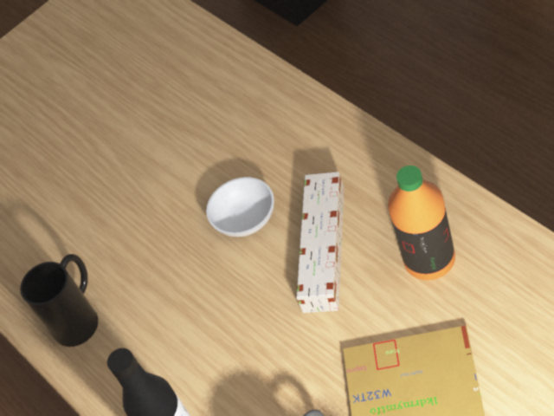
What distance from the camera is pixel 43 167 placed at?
5.928 ft

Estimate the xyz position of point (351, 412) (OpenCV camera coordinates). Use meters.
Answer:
(0.091, 0.248, 1.425)

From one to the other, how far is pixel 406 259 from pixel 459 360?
0.152 m

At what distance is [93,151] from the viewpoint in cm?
180.2

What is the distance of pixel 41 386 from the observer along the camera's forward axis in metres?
2.322

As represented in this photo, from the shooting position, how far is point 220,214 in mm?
1657

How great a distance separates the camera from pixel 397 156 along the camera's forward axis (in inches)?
65.20

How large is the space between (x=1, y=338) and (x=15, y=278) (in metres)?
0.765

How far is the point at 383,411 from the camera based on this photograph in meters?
1.417

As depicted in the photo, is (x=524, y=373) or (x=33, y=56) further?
(x=33, y=56)

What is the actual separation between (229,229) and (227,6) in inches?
51.06

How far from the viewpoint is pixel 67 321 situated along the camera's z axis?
1552mm

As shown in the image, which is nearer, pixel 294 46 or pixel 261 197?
pixel 261 197

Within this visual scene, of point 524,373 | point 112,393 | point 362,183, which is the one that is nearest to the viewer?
point 524,373

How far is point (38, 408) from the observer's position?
7.528 feet

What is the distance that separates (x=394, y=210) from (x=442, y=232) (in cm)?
7.3

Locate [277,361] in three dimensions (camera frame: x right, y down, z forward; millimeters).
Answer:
(1, 197, 1509)
